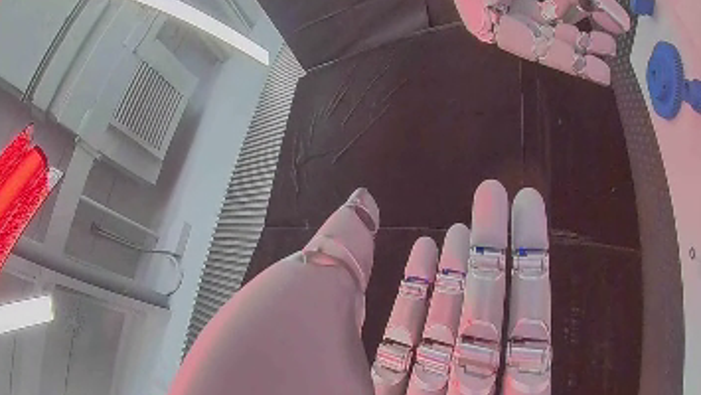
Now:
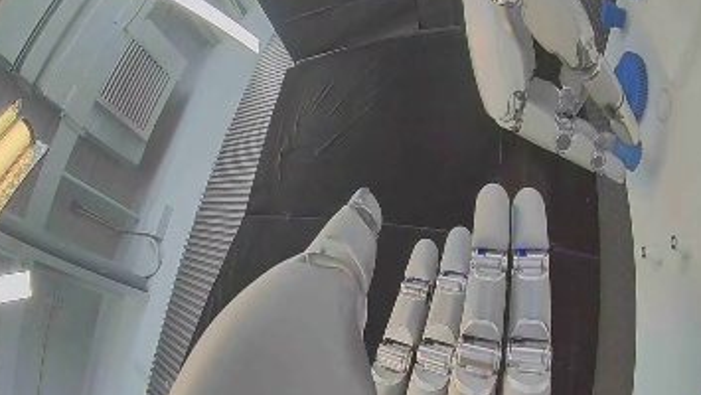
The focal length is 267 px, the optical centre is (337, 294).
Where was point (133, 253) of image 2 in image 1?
[153, 271]
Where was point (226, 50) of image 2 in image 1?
[236, 65]
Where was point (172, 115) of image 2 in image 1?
[187, 133]
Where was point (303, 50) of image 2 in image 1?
[313, 58]
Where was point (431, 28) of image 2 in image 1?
[441, 25]
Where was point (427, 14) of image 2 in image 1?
[436, 10]
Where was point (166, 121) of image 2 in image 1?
[181, 139]
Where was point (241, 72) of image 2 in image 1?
[253, 85]
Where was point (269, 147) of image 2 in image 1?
[285, 158]
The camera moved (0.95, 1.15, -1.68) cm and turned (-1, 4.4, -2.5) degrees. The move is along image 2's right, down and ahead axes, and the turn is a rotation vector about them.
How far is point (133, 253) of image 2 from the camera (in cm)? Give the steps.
Same point in image 1: (153, 271)
Lens distortion: too large to triangulate
Depth by eye ≈ 159.4 cm
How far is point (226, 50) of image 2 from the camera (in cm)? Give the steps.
Same point in image 1: (236, 65)
Lens distortion: too large to triangulate
Depth by eye ≈ 173.5 cm
